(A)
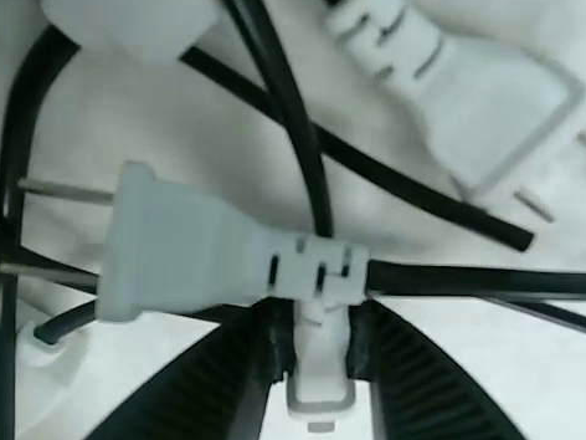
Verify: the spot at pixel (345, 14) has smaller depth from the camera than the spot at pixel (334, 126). yes
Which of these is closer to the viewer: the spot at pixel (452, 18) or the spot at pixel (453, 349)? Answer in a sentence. Weighing the spot at pixel (452, 18) against the spot at pixel (453, 349) for camera distance, the nearer is the spot at pixel (452, 18).
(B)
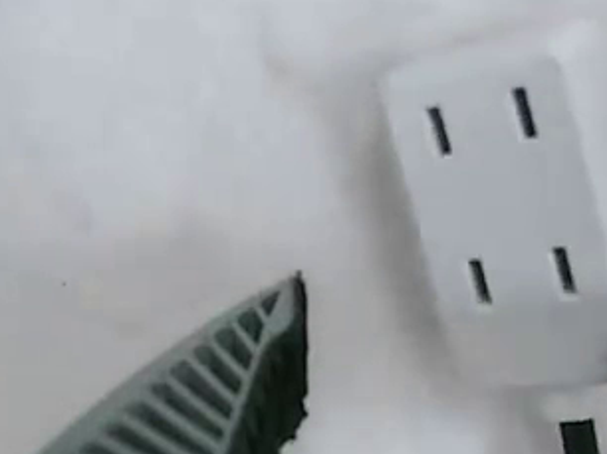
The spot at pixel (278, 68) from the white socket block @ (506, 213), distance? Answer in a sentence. A string stretched from the spot at pixel (278, 68) to the white socket block @ (506, 213) would measure 0.044m.
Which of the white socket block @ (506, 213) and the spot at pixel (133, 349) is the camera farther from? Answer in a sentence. Comparing how far the white socket block @ (506, 213) and the spot at pixel (133, 349) are from the camera, the farther is the spot at pixel (133, 349).
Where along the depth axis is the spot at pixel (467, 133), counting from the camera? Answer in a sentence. The z-distance from the camera to the spot at pixel (467, 133) is 0.121m.
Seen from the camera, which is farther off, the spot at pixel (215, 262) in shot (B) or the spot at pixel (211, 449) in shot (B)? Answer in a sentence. Between the spot at pixel (215, 262) in shot (B) and the spot at pixel (211, 449) in shot (B), the greater distance from the camera belongs to the spot at pixel (215, 262) in shot (B).
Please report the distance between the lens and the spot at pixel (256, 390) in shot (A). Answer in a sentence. The spot at pixel (256, 390) in shot (A) has a depth from the camera of 0.107m.
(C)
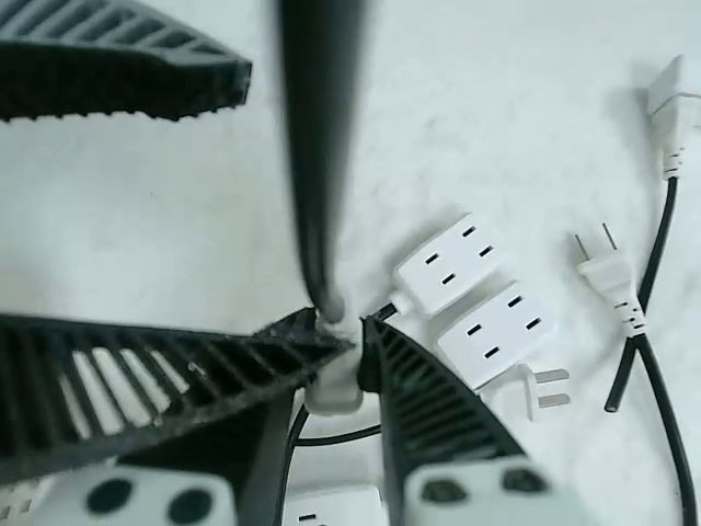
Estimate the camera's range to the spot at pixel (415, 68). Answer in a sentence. The estimated depth of the spot at pixel (415, 68) from the camera is 0.280m.
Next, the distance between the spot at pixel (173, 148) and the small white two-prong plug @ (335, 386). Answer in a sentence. The real-world distance between the spot at pixel (173, 148) and the small white two-prong plug @ (335, 386) is approximately 0.194m.
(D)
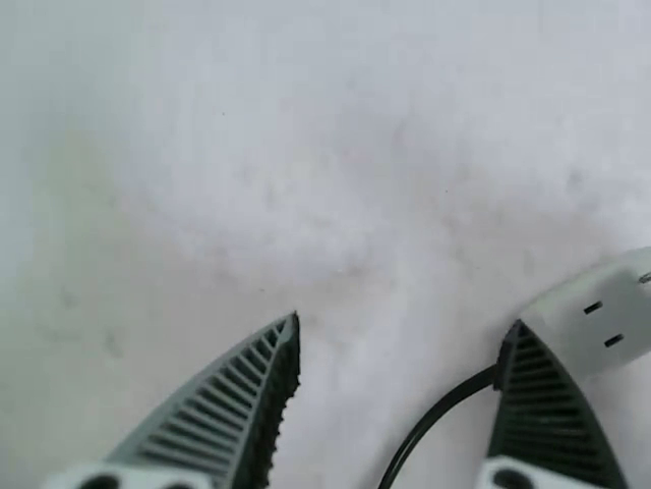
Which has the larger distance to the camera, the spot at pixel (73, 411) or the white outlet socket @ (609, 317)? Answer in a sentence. Depth comparison of the spot at pixel (73, 411) and the white outlet socket @ (609, 317): the farther is the spot at pixel (73, 411).
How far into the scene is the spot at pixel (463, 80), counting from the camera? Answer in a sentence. From the viewpoint of this photo, the spot at pixel (463, 80) is 0.186m away.
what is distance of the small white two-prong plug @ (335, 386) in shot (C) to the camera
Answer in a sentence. The small white two-prong plug @ (335, 386) in shot (C) is at a depth of 0.128m.
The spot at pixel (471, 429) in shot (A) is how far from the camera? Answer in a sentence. From where the picture was taken, the spot at pixel (471, 429) in shot (A) is about 0.085m away.
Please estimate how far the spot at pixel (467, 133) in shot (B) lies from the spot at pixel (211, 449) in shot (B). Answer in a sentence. The actual distance between the spot at pixel (467, 133) in shot (B) and the spot at pixel (211, 449) in shot (B) is close to 0.053m.
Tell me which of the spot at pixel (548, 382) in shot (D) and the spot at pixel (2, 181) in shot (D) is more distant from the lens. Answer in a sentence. Comparing the spot at pixel (548, 382) in shot (D) with the spot at pixel (2, 181) in shot (D), the object at greater depth is the spot at pixel (2, 181) in shot (D).
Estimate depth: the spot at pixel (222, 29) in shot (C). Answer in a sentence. In camera coordinates, the spot at pixel (222, 29) in shot (C) has a depth of 0.292m.
